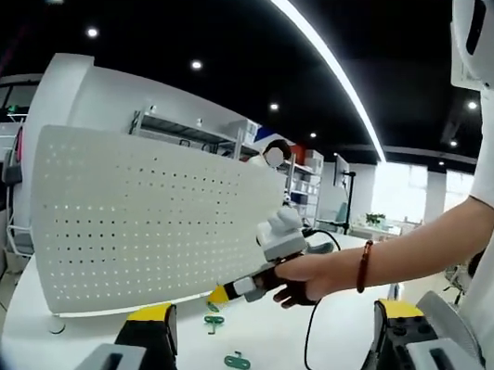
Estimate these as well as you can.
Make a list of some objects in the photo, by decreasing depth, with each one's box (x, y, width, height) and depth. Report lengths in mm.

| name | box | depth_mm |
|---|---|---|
| white cardboard box | [305, 158, 18, 17] | 4876 |
| green potted plant | [366, 213, 19, 13] | 3744 |
| metal shelf | [129, 110, 129, 47] | 1841 |
| green plastic hook | [204, 315, 21, 20] | 367 |
| brown bead bracelet | [357, 240, 16, 53] | 226 |

